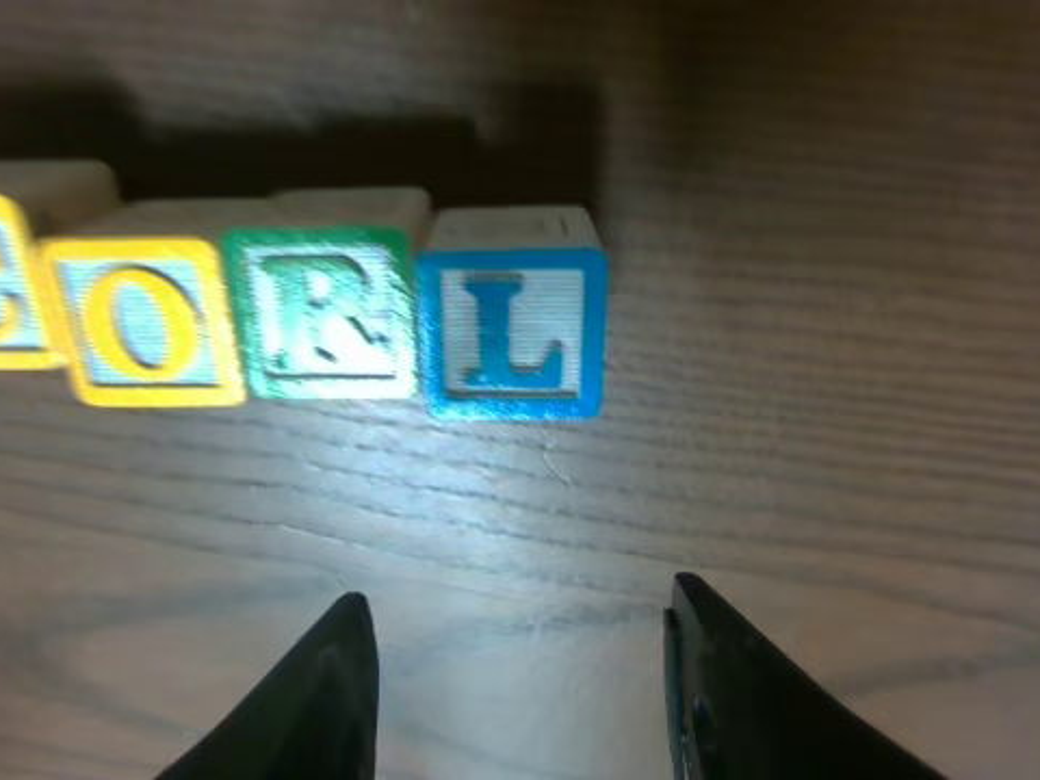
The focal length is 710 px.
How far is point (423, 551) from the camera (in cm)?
17.3
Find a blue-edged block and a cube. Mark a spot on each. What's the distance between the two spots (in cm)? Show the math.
Blue-edged block: pixel (512, 263), depth ≈ 10.9 cm
Cube: pixel (319, 269), depth ≈ 11.1 cm
Difference across the image ≈ 3.0 cm
Depth difference = 11.1 − 10.9 = 0.2 cm
Distance = √(difference across the image² + depth difference²) = √(3.0² + 0.2²) = 3.0 cm
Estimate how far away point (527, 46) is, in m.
0.123
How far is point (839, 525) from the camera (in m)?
0.167
